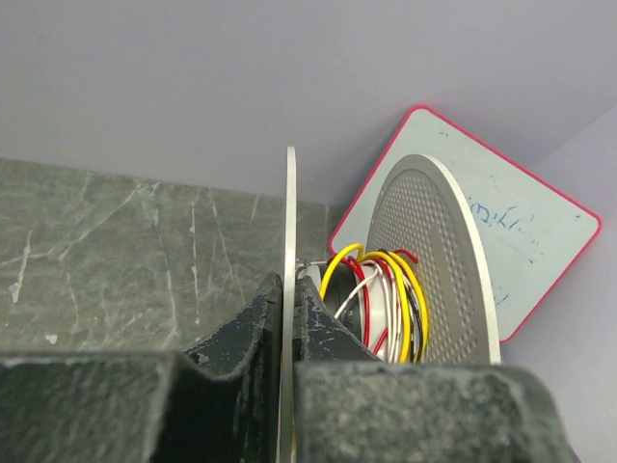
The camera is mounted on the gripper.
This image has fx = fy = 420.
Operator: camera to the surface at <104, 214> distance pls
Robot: ~62.5 centimeters
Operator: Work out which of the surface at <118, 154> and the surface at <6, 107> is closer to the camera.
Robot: the surface at <6, 107>
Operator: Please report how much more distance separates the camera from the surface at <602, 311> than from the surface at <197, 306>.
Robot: ~11.7 centimeters
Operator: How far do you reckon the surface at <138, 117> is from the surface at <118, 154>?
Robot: ~8.5 centimeters
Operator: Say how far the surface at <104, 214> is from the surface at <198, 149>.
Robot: ~17.3 centimeters
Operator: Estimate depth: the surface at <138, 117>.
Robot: ~59.4 centimeters
